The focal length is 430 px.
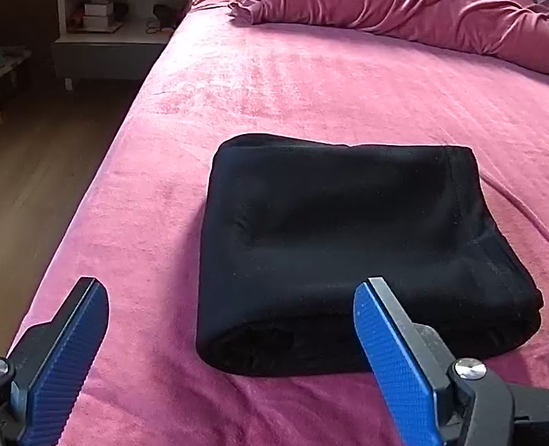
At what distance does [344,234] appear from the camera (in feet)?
1.188

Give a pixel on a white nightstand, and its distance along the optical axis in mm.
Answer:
(113,14), 1573 mm

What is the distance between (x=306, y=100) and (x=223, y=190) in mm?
362

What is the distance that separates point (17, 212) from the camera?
1.064 m

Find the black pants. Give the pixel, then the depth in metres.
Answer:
[350,249], 0.345 metres

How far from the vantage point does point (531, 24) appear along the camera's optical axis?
106.6 centimetres

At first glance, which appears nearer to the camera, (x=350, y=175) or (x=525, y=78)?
(x=350, y=175)

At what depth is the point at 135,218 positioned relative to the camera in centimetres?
44.0

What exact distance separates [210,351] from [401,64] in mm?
851

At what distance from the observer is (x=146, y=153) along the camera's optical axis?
536 mm

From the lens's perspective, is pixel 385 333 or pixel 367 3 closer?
pixel 385 333

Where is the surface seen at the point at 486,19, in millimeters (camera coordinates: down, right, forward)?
(-580, 661, 1066)

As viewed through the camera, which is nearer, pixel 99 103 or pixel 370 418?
pixel 370 418

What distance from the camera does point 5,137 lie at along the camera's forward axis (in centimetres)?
134.8

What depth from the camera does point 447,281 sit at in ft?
1.023

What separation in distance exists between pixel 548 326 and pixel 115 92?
181.2 centimetres

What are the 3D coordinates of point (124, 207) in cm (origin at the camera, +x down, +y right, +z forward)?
(-1.5, -16.6, 45.2)

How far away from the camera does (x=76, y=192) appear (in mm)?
1176

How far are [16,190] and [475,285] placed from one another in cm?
126.7
